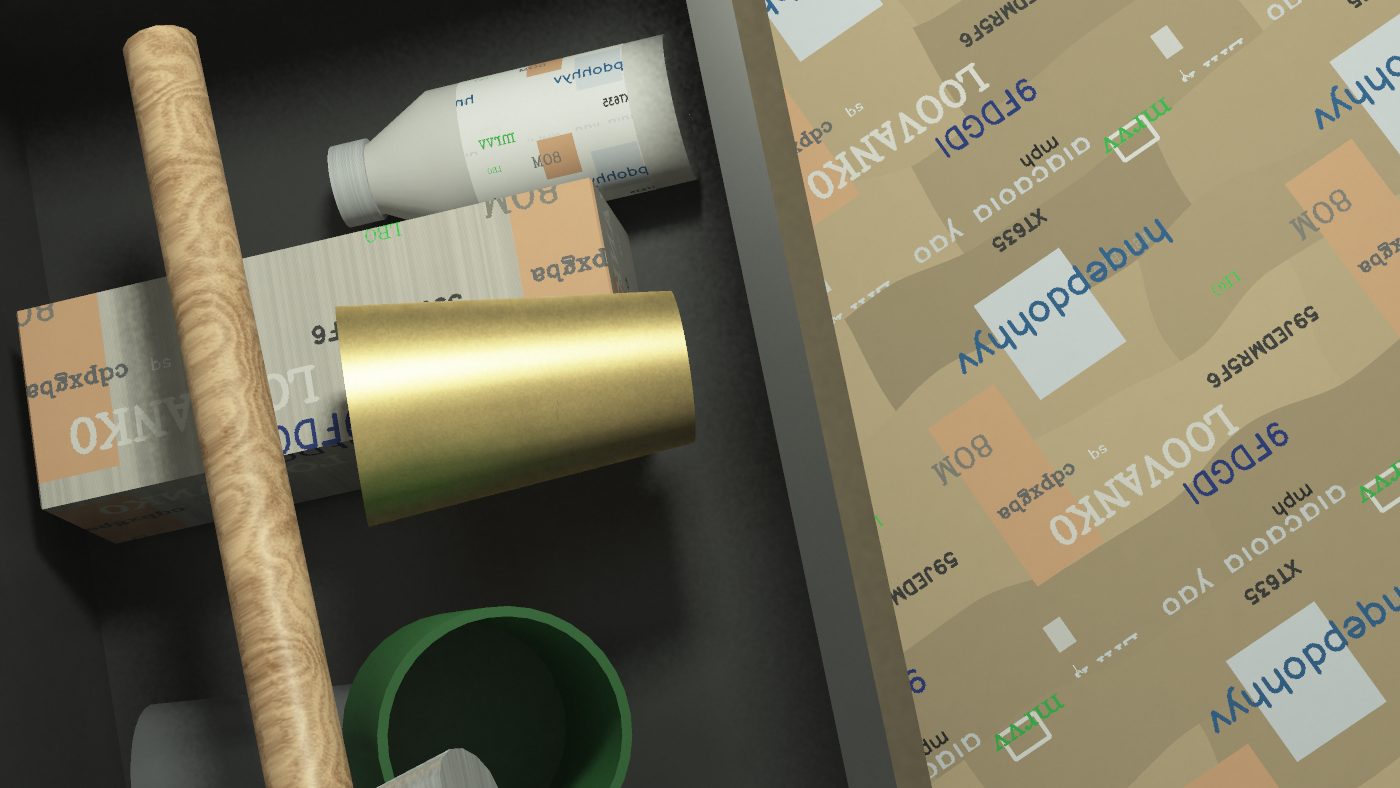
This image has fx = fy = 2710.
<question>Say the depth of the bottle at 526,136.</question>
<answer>37.2 in</answer>
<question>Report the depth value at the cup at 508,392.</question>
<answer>33.2 in</answer>
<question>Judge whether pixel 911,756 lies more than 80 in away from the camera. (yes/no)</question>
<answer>no</answer>
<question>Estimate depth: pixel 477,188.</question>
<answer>37.5 in</answer>
